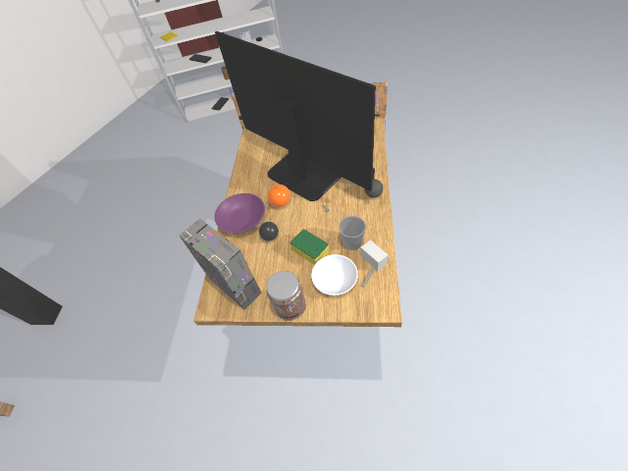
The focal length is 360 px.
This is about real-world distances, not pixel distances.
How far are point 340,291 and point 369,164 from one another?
1.113ft

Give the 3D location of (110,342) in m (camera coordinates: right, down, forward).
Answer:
(-1.001, 0.528, 1.773)

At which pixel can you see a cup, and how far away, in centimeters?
(352,229), 101.0 centimeters

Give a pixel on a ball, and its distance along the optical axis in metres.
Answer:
[268, 231], 1.012 metres

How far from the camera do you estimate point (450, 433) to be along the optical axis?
139.7cm

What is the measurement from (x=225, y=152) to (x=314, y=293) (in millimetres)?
1851

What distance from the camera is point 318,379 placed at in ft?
5.14

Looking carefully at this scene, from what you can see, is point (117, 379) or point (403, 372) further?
point (117, 379)

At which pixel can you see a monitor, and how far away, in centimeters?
[309,116], 97.0 centimeters

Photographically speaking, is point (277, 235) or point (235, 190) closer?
point (277, 235)

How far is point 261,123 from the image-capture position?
115.7 cm

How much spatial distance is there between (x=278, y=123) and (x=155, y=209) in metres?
1.49

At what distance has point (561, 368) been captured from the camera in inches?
58.61

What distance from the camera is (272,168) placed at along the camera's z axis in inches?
48.02

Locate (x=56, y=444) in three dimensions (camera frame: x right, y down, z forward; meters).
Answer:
(-1.092, 0.884, 1.528)

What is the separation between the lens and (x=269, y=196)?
1.09m

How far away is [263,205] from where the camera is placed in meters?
1.09

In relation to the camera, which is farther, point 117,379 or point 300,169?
point 117,379

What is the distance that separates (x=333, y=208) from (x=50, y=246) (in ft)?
6.50

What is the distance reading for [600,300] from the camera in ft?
5.36

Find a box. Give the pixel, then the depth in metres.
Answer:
[222, 262], 0.775 metres
